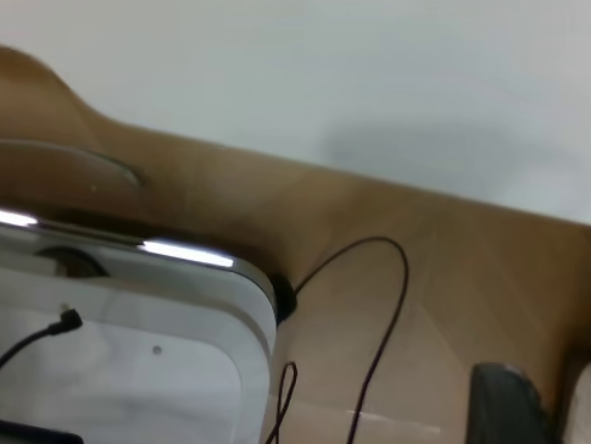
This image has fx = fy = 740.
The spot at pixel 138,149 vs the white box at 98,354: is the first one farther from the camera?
Yes.
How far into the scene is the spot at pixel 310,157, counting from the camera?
It's 39.6 centimeters away.
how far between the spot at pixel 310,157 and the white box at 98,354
Roughly 38.0 centimeters.
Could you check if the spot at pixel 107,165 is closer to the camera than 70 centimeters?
No.
